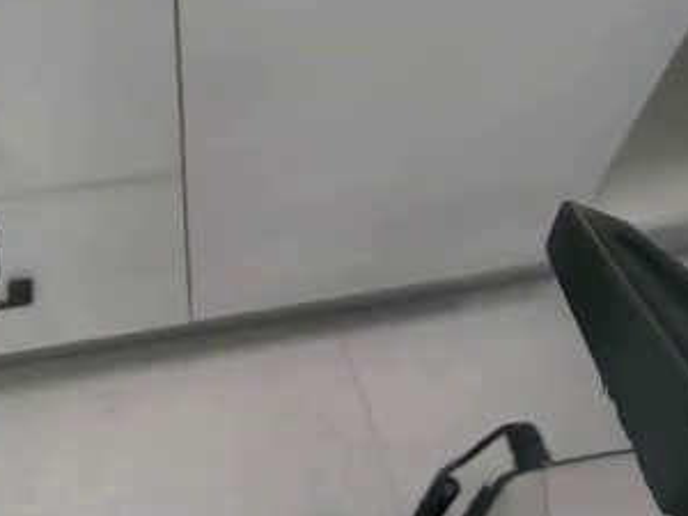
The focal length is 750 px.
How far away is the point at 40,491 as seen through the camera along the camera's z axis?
0.695 metres

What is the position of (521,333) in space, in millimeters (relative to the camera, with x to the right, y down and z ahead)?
(198, 87, 905)

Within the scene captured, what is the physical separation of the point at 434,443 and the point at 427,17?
460 mm

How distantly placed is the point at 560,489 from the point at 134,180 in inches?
14.52

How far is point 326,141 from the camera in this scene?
57.9 cm

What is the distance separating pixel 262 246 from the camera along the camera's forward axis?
65.9cm

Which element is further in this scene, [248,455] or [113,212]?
[248,455]

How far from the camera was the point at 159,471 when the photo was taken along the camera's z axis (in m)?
0.731

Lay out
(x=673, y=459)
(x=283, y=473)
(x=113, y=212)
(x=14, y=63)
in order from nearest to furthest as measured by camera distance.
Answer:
(x=673, y=459) → (x=14, y=63) → (x=113, y=212) → (x=283, y=473)

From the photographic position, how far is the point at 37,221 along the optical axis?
0.541 meters

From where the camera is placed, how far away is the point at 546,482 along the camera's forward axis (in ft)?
1.751

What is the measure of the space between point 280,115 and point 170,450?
15.13 inches

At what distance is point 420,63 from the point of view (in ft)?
1.798

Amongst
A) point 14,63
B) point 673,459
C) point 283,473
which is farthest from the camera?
point 283,473

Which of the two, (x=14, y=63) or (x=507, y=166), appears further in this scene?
(x=507, y=166)

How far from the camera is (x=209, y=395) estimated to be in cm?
78.8

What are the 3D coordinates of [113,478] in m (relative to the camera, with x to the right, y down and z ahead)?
(-0.230, 0.219, 0.717)

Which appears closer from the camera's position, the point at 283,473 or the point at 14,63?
the point at 14,63

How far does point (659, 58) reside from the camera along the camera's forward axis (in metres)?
0.636

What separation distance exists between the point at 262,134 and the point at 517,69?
0.649 feet

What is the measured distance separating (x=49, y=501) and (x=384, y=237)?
0.411m

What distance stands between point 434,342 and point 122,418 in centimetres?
35.9

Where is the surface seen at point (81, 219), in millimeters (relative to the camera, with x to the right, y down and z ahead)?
(-203, -30, 554)
